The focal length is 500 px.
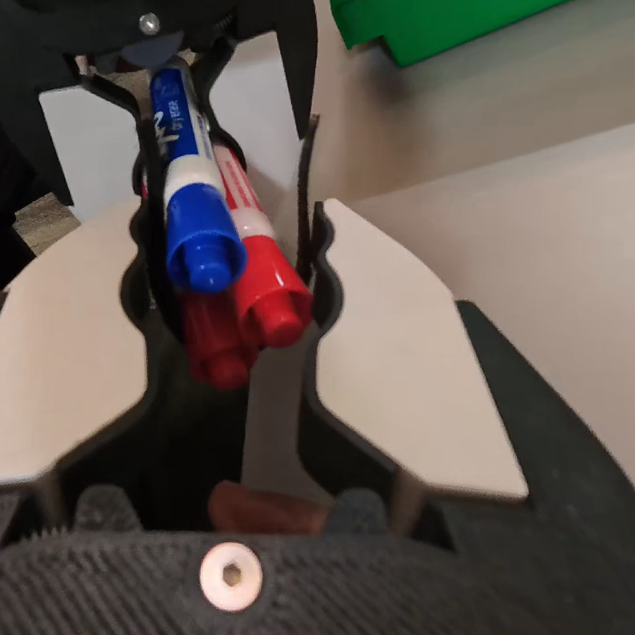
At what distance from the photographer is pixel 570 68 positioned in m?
0.216

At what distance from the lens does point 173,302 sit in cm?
13.2

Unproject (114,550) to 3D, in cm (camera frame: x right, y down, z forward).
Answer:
(-2.2, 2.4, 5.4)

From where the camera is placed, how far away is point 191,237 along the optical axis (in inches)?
4.12

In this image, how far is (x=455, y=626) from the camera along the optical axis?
56 millimetres

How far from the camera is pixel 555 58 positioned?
22.1 centimetres

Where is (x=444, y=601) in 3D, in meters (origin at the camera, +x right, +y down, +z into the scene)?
(0.011, 0.027, 0.058)

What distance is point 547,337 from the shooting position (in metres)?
0.168

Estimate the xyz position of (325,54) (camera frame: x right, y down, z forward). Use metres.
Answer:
(0.004, -0.169, 0.301)

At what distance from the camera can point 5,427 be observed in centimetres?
6.6

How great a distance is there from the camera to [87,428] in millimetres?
68

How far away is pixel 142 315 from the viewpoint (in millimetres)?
105
